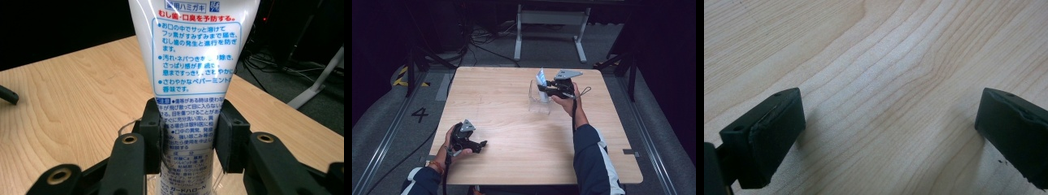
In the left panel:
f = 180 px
How far from the camera would you say pixel (299, 29) is?
1.520 m

When you look at this photo, can you tell me which of the two, the white toothpaste tube near (188, 73) or pixel (125, 93), is positioned farther away from the camera that took it?
Pixel (125, 93)

Depth to pixel (289, 57), please.
1.657 m

Is the camera more than 0.27 m away from pixel (84, 62)?
Yes

Between pixel (169, 85) and pixel (60, 73), how much farther out is the latter?
0.301 m

Give the depth of pixel (307, 17) relative to the camera.
1.433 m

What distance is there between the white toothpaste tube near (188, 73) and pixel (60, 73)?
0.393 m

